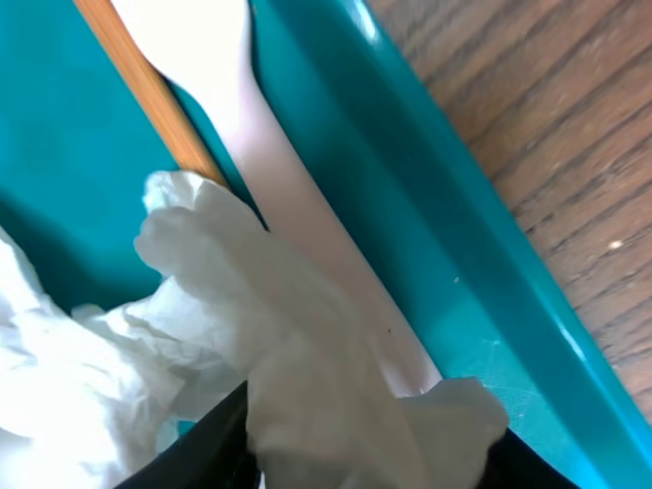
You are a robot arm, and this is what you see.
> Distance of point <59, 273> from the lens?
5in
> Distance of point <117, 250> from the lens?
5in
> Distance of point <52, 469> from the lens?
4in
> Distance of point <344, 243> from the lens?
4in
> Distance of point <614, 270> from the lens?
4in
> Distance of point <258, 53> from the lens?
4in
